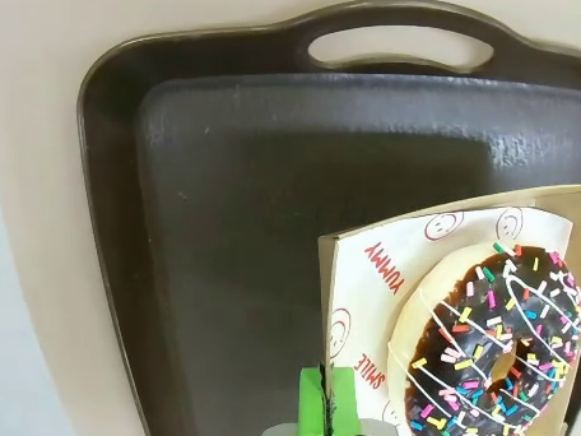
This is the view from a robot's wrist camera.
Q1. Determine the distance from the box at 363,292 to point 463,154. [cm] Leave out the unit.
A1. 11.4

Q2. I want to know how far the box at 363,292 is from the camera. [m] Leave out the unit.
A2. 0.143

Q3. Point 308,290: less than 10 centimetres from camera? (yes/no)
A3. no

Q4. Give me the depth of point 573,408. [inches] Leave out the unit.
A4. 10.0

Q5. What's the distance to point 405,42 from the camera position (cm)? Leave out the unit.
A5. 20.2

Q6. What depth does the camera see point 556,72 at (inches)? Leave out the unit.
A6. 7.6

